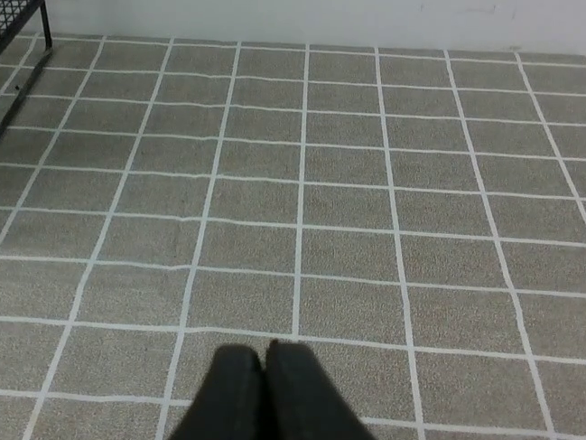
The distance from the camera to the spot at column 399, row 365 comes out to 33.8 cm.
The Euclidean distance from the spot at column 399, row 365 to the spot at column 115, row 205 measures 17.3 cm.
The distance of the spot at column 503, row 332 from the spot at column 318, row 139 is about 17.7 cm.
The camera sees the spot at column 446, row 223 at a depth of 42.2 cm.
Of the spot at column 402, row 397 and the spot at column 115, row 205, the lower depth value goes to the spot at column 402, row 397.
Taking depth into account, the spot at column 527, row 324 and the spot at column 402, row 397 are 7.4 cm apart.
The spot at column 503, row 332 has a depth from the camera of 35.8 cm.
